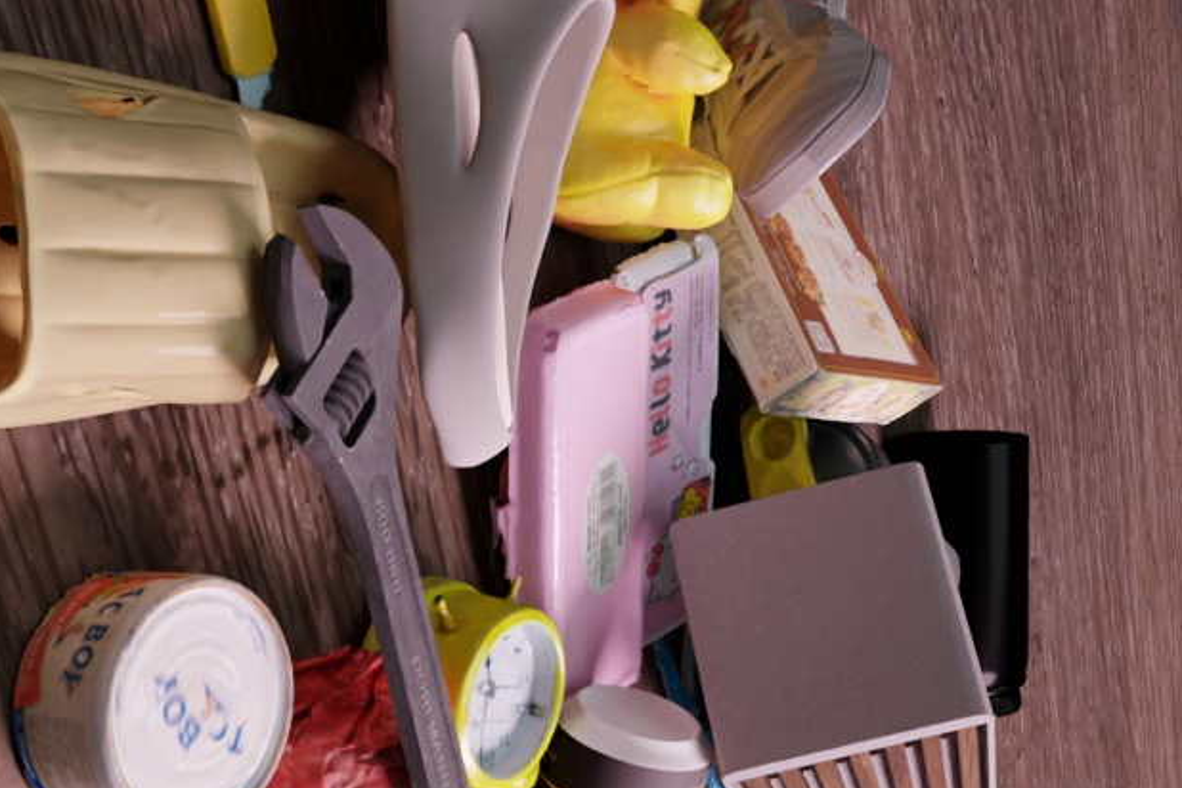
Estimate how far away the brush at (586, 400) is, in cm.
81.5
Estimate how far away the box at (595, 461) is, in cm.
78.7
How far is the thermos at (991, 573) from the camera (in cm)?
113.7
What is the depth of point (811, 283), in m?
0.869
